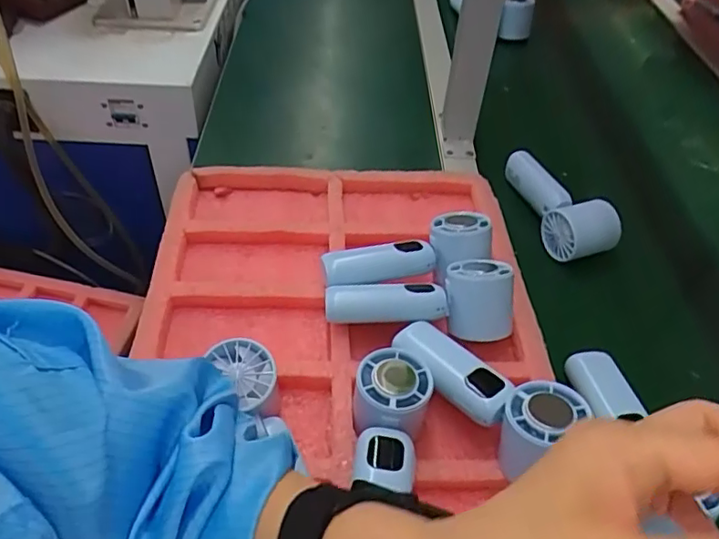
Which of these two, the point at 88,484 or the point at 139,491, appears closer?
the point at 88,484

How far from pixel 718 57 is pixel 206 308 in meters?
0.83

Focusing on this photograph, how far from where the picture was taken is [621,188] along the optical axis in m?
0.85

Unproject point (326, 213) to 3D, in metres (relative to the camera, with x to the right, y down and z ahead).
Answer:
(-0.032, -0.054, 0.554)

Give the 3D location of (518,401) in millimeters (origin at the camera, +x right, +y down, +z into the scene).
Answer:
(105, 87, 384)

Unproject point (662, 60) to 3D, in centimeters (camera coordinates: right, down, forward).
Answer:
(49.5, -34.2, 95.8)

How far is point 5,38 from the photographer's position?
77.0 centimetres

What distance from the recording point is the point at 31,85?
0.75 meters

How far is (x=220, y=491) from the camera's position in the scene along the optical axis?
284 millimetres

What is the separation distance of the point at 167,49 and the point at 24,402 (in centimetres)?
61.5

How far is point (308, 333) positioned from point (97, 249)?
577 mm

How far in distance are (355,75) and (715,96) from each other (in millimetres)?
538

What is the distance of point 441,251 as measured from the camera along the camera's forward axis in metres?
0.49

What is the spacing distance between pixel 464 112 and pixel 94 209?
60.2 centimetres

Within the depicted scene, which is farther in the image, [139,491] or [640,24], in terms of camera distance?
[640,24]

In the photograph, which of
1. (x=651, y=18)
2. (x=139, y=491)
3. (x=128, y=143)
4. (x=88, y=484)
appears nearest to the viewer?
(x=88, y=484)

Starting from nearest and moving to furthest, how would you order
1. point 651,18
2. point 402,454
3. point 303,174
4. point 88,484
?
point 88,484
point 402,454
point 303,174
point 651,18

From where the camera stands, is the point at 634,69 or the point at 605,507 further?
the point at 634,69

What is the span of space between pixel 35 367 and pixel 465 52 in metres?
0.50

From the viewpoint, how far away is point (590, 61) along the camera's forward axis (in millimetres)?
1026

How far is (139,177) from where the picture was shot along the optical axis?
869 millimetres

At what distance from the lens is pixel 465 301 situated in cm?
46.0

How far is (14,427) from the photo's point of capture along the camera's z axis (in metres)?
0.22
